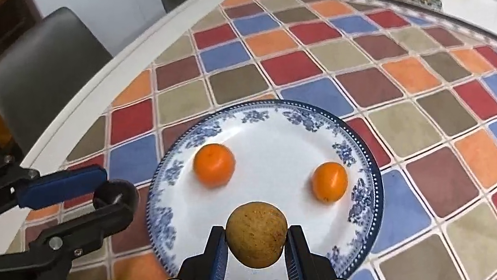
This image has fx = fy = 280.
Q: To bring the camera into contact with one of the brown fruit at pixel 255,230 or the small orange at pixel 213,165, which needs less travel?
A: the brown fruit
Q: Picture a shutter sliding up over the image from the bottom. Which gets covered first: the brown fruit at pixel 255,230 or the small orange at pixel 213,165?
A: the brown fruit
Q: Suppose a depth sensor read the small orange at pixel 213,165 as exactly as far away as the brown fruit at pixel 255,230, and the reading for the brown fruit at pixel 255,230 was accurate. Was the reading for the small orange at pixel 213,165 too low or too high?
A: too low
